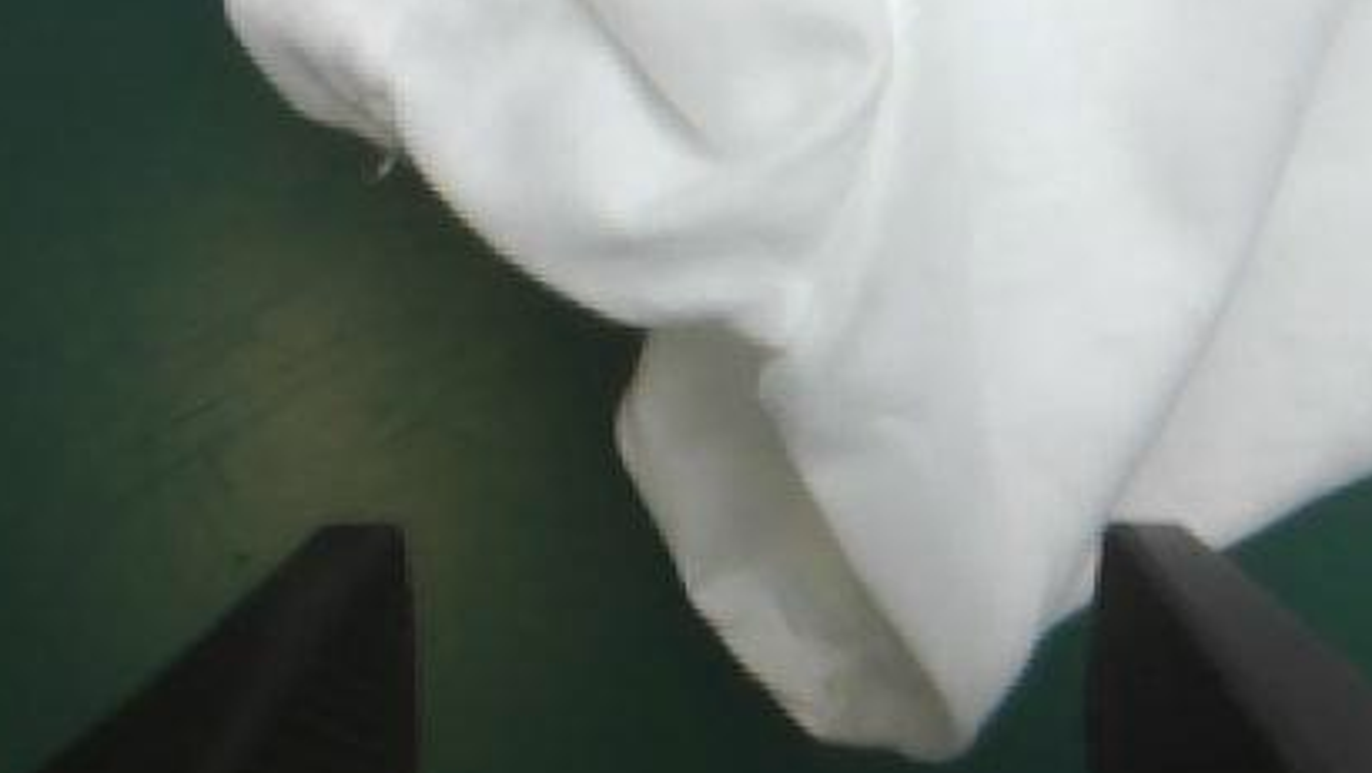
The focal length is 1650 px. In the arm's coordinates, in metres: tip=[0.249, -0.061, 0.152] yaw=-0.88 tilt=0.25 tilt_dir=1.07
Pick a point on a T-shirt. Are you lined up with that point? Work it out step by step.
T-shirt: at (828, 627)
Spot straight below the gripper: (797, 496)
Error right in the picture ≈ 0.001 m
Error up in the picture ≈ -0.020 m
Picture right, in the arm's axes = (cos(yaw), sin(yaw)) = (cos(-0.88), sin(-0.88)) = (0.637, -0.771)
Picture up, in the arm's axes = (-sin(yaw), cos(yaw)) = (0.771, 0.637)
Move = error right × picture right + error up × picture up = 0.001 × (0.637, -0.771) + (-0.020) × (0.771, 0.637) = (-0.015, -0.014) m
New position = tip + move = (0.249, -0.061) + (-0.015, -0.014) = (0.234, -0.075) m
Distance to move = √((-0.015)² + (-0.014)²) = 0.021 m
Lined up (within 0.02 m)? 0.021 ≥ 0.02, so no
